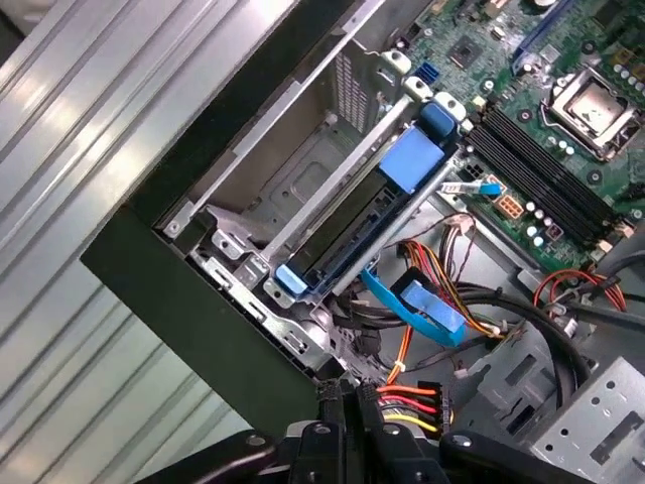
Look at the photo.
Question: quick q: the surface at (411, 164) farther from cam than the surface at (609, 180)? Format: JSON
Answer: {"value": false}

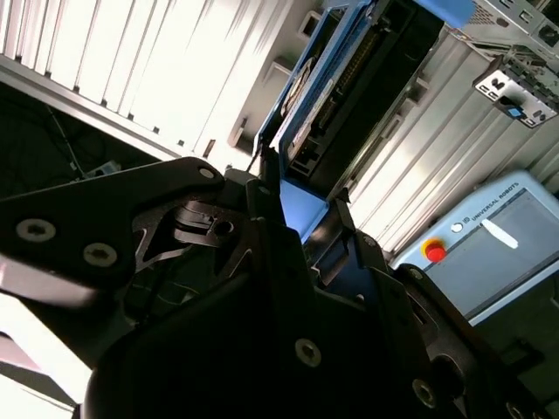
Question: quick q: the surface at (330, 71) farther from cam than the surface at (175, 191)? Format: JSON
Answer: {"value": true}

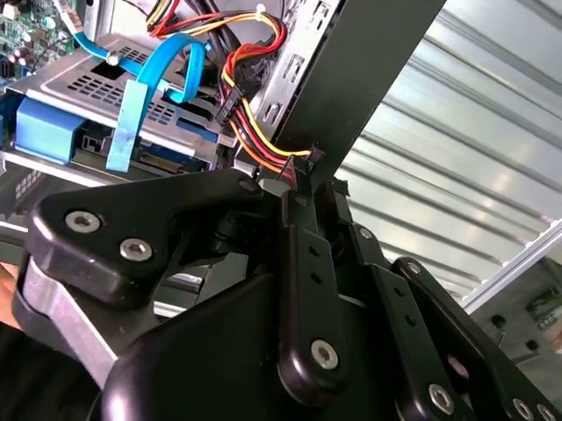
Question: quick q: the surface at (302, 367) farther from cam than the surface at (554, 241)? Format: JSON
Answer: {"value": false}

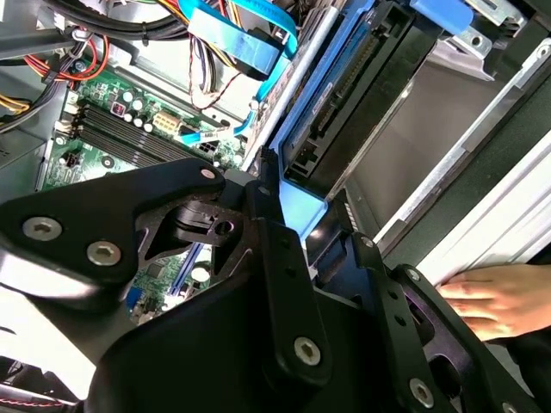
Question: quick q: the surface at (363, 181) farther from cam than the surface at (307, 107)? Format: JSON
Answer: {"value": true}

